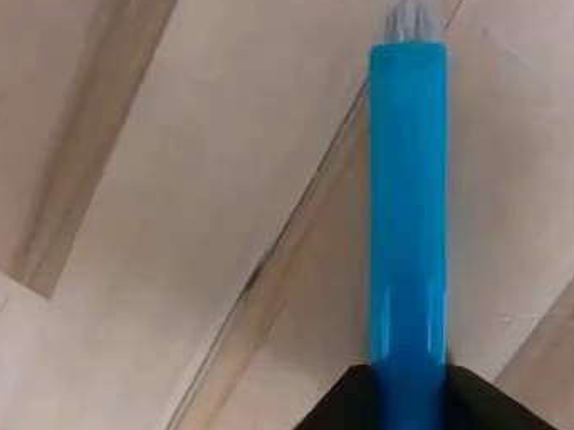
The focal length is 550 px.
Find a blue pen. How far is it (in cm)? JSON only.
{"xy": [407, 225], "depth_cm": 8.2}
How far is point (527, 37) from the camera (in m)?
0.08
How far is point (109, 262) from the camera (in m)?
0.09
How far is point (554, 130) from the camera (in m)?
0.08
